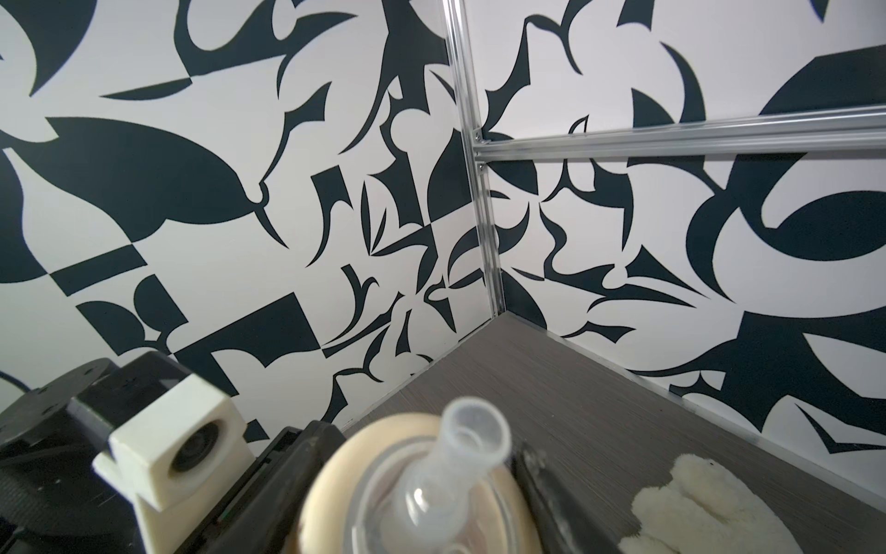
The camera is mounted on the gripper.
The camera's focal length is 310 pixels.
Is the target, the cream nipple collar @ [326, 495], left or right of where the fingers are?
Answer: left
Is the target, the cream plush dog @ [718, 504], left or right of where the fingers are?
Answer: right
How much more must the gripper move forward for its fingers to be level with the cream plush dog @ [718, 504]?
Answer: 126 millimeters
